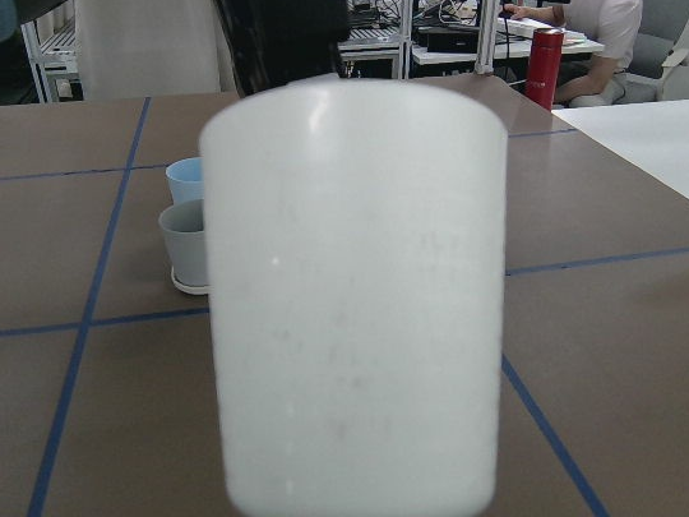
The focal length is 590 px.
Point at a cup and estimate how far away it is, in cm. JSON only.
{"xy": [356, 192], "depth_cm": 12.8}
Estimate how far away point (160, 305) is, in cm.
64.1
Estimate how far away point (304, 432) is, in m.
0.136
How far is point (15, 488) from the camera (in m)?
0.443
